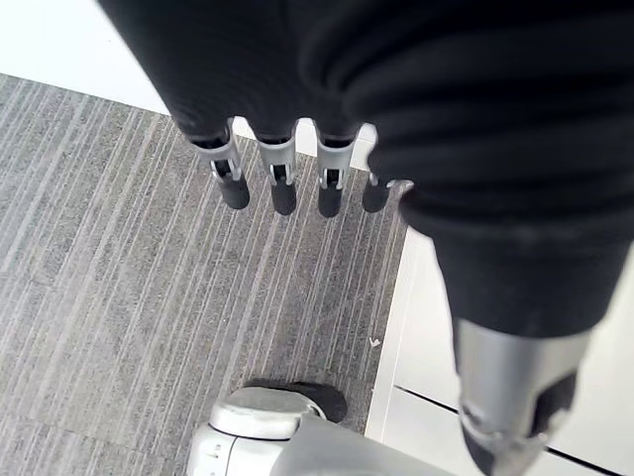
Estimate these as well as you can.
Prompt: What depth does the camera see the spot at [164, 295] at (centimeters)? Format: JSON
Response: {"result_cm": 57.6}

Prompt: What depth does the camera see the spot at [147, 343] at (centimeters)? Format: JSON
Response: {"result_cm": 55.3}

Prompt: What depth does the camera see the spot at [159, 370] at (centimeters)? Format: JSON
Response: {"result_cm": 54.5}

